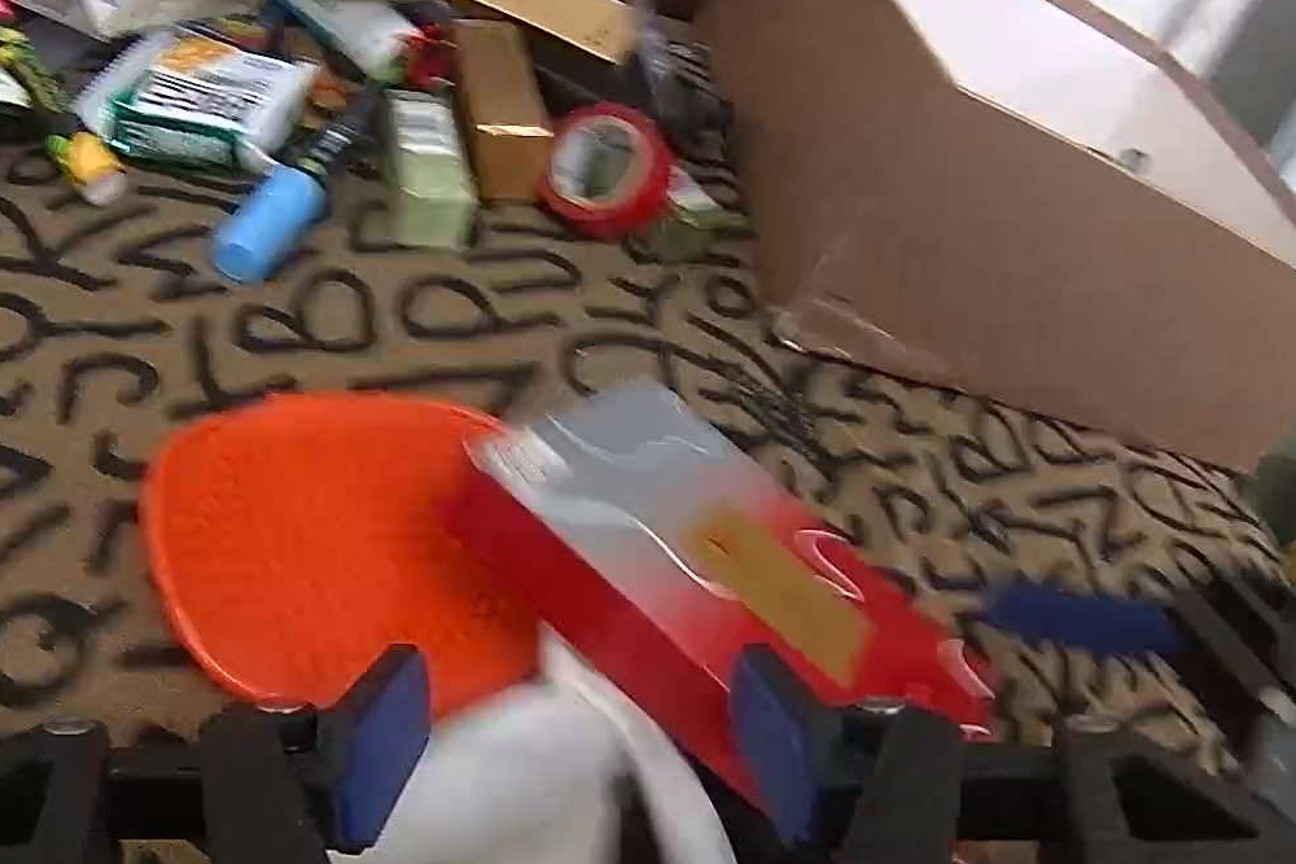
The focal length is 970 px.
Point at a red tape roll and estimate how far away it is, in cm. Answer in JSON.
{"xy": [605, 170], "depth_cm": 35.1}
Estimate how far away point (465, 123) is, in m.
0.33
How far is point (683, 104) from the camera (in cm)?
37.5
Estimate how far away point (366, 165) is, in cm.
33.4
